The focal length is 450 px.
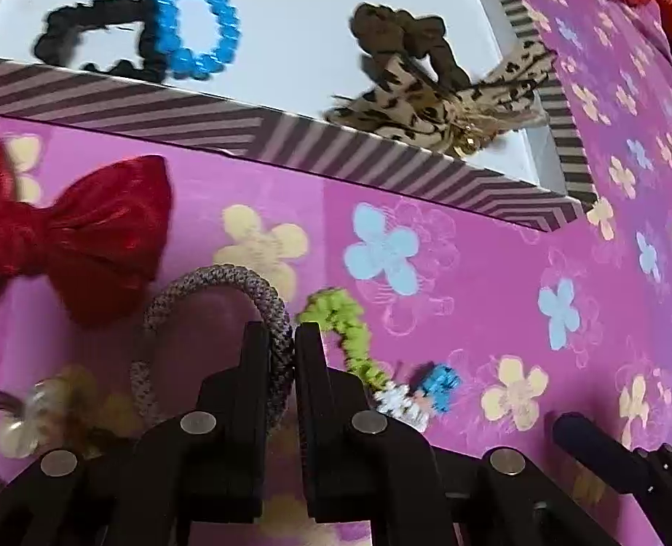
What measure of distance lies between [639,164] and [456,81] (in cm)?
26.3

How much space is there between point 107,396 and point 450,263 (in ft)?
0.504

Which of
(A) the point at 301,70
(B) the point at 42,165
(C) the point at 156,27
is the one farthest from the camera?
(A) the point at 301,70

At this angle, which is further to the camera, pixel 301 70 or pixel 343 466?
pixel 301 70

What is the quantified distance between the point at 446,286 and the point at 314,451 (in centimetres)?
13.4

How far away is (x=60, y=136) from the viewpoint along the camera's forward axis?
5.77 inches

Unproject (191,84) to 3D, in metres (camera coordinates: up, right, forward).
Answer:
(0.082, -0.062, 0.176)

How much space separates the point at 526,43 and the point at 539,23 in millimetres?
205

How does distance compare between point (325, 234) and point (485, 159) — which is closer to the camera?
point (325, 234)

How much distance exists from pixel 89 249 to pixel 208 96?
0.208ft

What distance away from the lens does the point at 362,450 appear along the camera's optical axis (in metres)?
0.079

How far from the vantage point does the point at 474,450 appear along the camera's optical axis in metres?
0.179

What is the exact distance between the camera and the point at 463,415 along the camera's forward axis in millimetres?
182

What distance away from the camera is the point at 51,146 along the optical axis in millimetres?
144

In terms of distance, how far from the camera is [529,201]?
203mm

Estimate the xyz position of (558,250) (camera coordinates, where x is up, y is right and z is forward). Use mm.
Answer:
(11, 132, 243)

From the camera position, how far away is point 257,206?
173 mm

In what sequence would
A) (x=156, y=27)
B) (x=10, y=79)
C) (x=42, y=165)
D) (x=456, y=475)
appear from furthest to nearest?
(x=156, y=27) → (x=42, y=165) → (x=10, y=79) → (x=456, y=475)

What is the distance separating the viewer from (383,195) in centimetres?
20.0

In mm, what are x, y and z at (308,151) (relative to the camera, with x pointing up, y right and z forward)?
(47, -10, 167)

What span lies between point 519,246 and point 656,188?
0.810 ft

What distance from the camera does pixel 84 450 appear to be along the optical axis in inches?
4.62

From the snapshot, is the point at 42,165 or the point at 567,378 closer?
the point at 42,165
